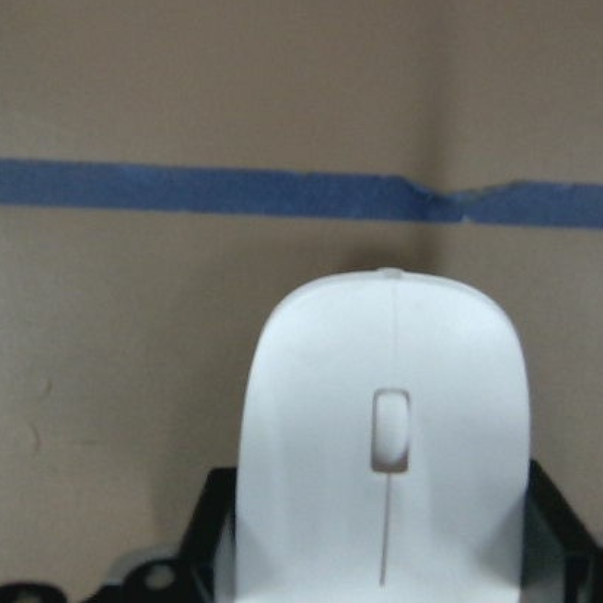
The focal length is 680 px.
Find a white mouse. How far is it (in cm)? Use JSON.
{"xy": [384, 465], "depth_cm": 13.3}
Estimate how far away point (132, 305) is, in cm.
15.4
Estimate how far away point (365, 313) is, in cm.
13.4
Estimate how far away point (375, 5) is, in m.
0.140
